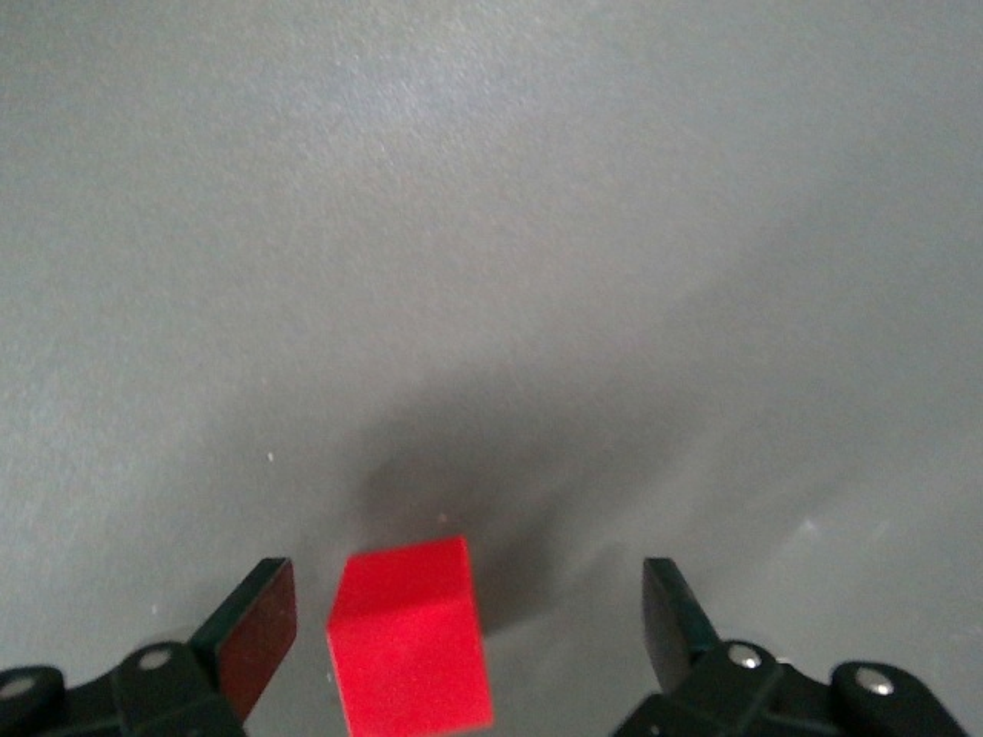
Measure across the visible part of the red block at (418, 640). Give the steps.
Actual span ≈ 3.2 cm
Edges: (331, 654), (478, 631)
Span in the image = √((478 − 331)² + (654 − 631)²) = 149 px
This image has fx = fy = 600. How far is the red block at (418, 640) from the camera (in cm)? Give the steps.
Depth = focal length × actual span ÷ span in the image = 600 × 3.2 ÷ 149 = 12.9 cm
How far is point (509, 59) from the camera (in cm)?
15.1
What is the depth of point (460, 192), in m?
0.15
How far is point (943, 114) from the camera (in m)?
0.17
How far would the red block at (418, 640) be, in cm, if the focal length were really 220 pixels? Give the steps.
Depth = focal length × actual span ÷ span in the image = 220 × 3.2 ÷ 149 = 4.7 cm
